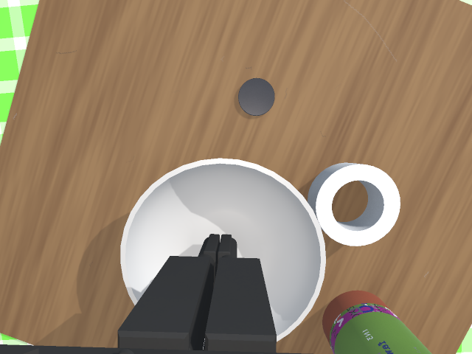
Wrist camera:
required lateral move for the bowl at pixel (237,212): right
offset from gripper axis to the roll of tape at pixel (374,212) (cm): 10.1 right, 2.8 up
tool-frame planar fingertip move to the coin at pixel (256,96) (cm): 2.4 right, 10.4 up
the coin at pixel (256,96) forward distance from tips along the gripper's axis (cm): 0.7
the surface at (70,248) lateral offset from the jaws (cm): 11.1 left
